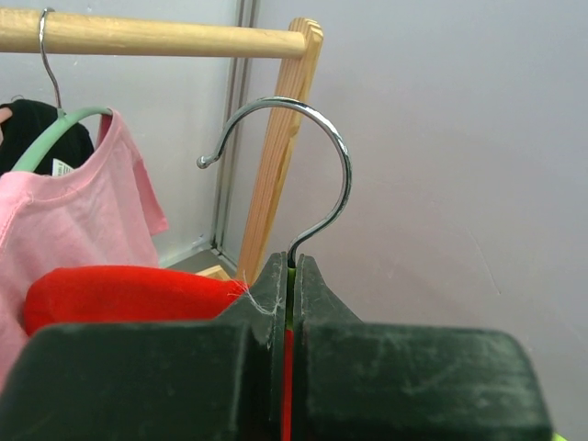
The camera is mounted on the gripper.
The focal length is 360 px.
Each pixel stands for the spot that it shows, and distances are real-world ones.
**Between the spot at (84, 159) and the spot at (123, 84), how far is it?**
Just about 27.2 centimeters.

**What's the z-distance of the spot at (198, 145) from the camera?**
Depth: 75.6 centimeters.

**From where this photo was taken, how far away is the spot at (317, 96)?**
Looks like 63.2 centimeters.

